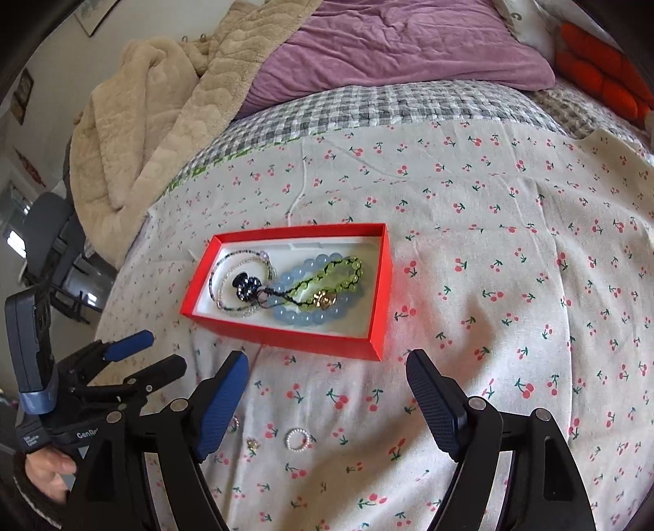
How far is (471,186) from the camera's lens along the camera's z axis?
215mm

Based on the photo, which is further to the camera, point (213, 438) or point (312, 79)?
point (312, 79)

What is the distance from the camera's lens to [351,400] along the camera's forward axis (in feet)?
0.586

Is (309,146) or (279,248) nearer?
(279,248)

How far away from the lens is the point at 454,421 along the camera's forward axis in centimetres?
6.4

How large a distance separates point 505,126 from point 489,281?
23.1 cm

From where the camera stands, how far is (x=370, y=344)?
0.491 ft

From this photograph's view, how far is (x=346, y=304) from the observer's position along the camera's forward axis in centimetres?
17.9

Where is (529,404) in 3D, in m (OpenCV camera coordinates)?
(0.147, 0.086, 0.125)

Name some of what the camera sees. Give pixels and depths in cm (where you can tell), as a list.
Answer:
- red box (285, 333): 17.1 cm
- green beaded bracelet (348, 273)
- dark charm (245, 286): 20.8 cm
- blue bead bracelet (302, 314)
- beaded ring (296, 439)

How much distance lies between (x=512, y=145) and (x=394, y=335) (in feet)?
0.934

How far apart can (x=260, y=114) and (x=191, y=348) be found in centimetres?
48.9

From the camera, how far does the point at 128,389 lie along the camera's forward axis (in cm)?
11.6

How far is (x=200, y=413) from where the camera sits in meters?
0.068

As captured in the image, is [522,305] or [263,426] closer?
[522,305]

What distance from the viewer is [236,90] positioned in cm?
42.2

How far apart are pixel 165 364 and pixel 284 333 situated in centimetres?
9.4

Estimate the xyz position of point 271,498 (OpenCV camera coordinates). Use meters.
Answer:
(-0.048, 0.178, 0.153)
